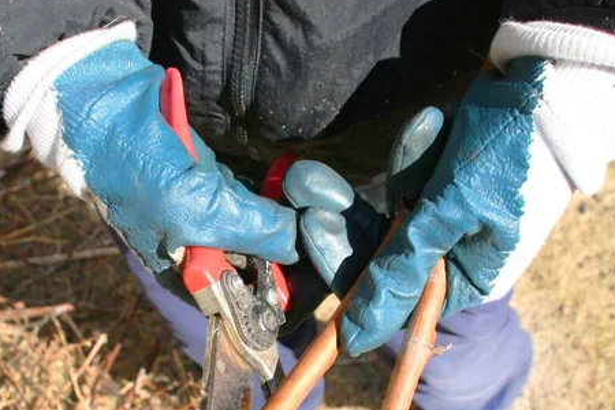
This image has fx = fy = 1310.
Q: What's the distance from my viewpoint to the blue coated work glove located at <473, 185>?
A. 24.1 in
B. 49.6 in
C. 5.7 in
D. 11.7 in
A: A. 24.1 in
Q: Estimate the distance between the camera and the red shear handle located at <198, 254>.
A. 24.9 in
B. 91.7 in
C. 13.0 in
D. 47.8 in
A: A. 24.9 in
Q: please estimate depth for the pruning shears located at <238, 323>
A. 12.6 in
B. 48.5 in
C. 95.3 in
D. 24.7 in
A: D. 24.7 in
